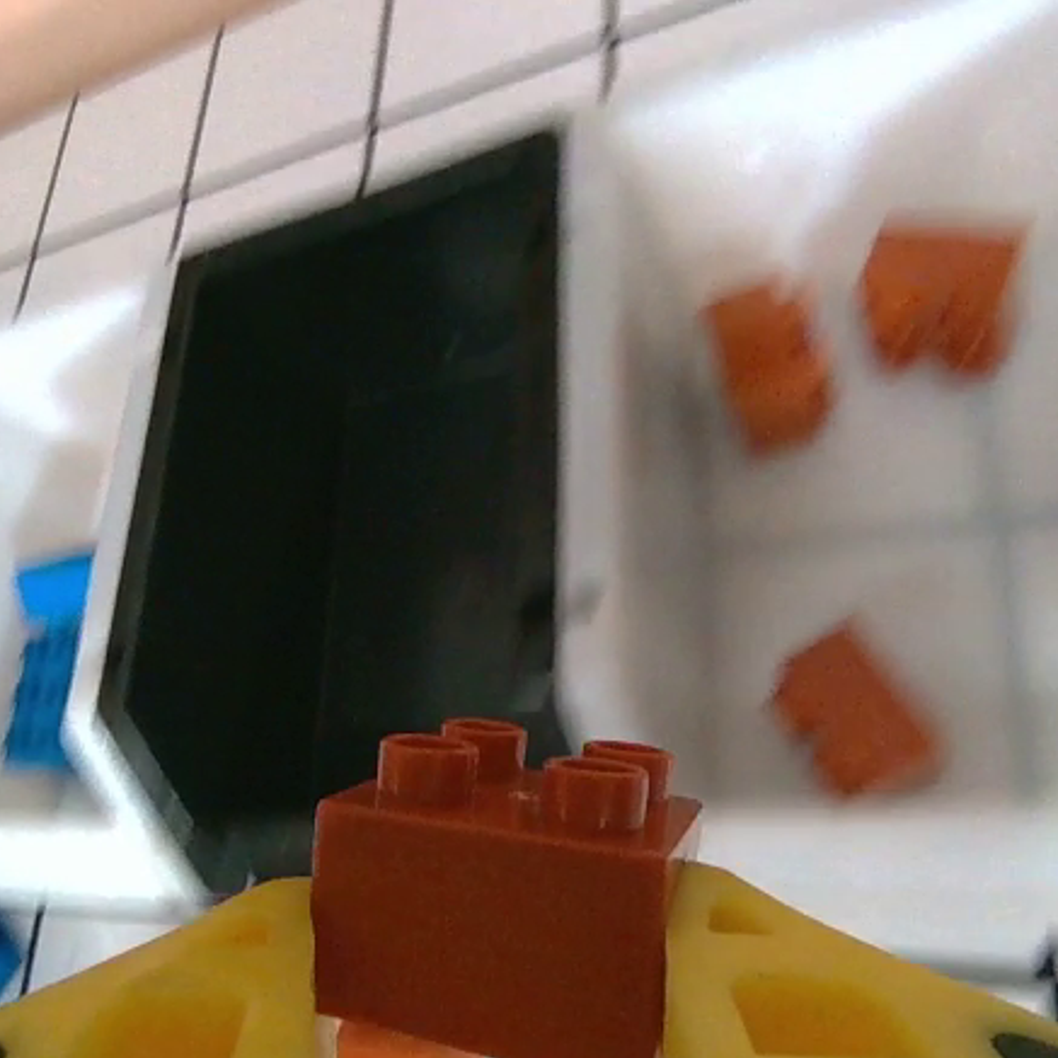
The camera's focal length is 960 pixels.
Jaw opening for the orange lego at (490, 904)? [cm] around 2.9 cm
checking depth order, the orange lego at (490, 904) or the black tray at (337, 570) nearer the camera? the orange lego
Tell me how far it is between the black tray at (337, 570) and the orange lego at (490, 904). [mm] around 232 mm
